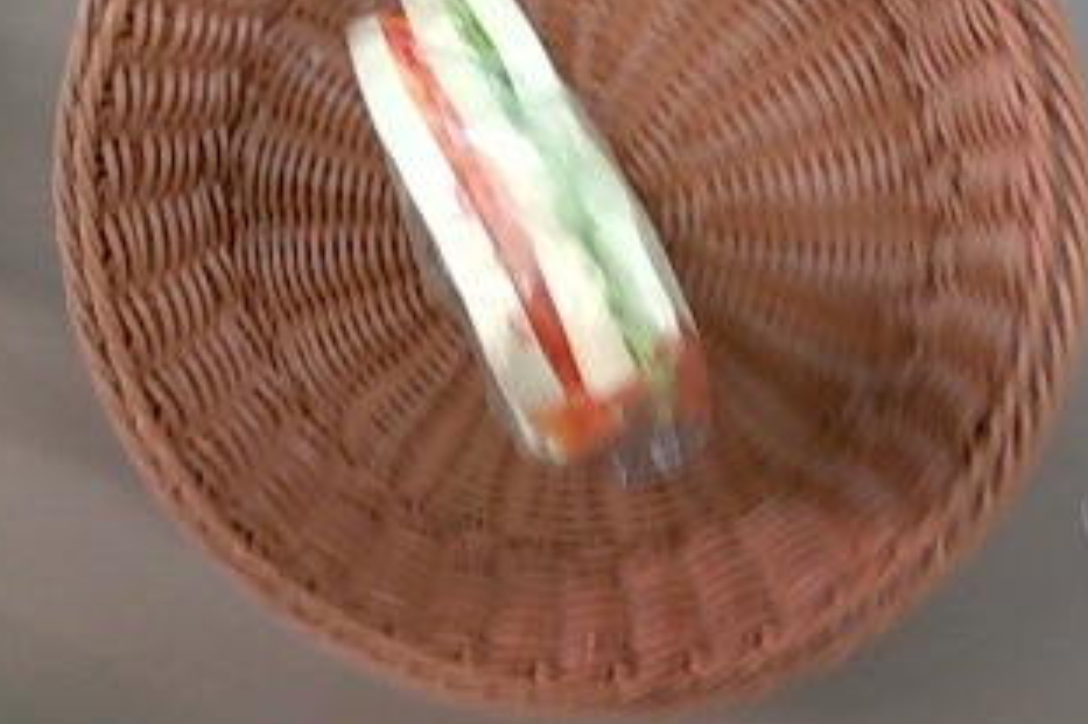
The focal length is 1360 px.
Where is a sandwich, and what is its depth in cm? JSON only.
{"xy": [530, 218], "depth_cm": 32.9}
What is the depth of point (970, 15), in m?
0.367
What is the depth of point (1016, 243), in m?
0.377
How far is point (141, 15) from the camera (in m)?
0.388
